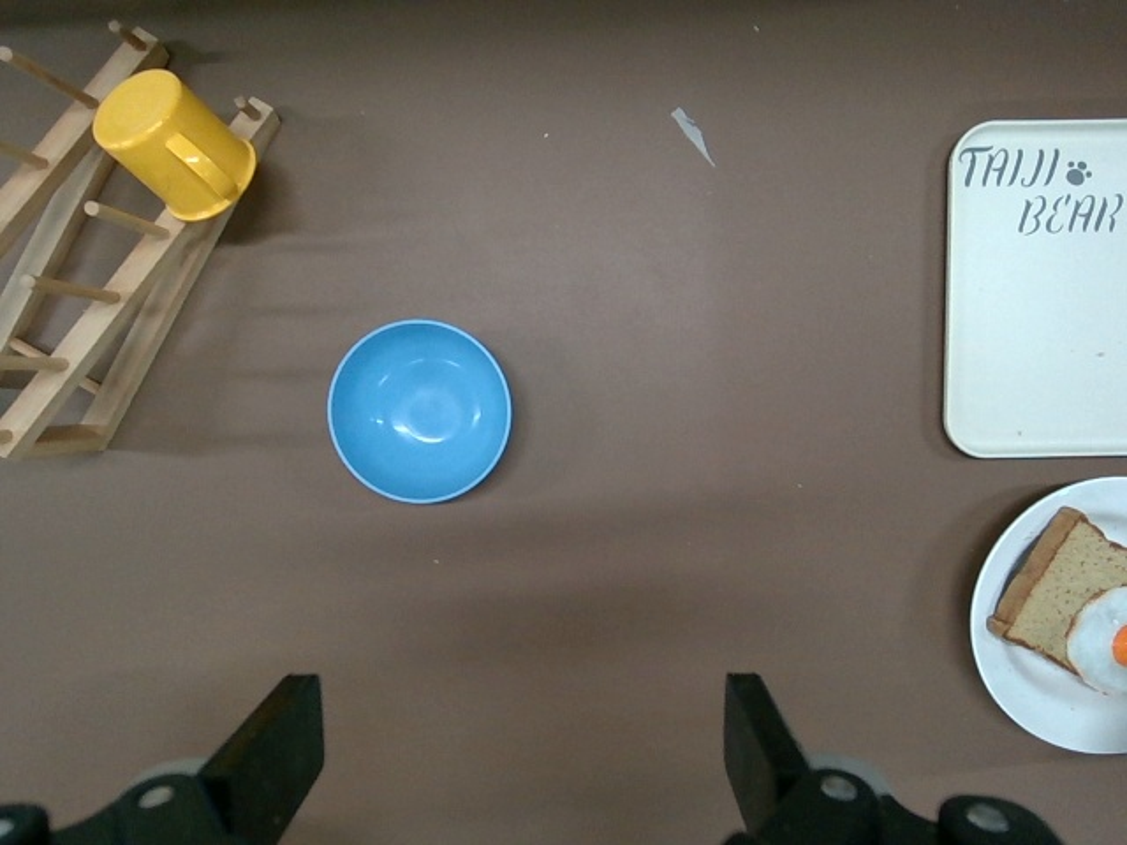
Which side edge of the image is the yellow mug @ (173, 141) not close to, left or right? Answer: right
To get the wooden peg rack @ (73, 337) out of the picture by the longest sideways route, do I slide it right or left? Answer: right
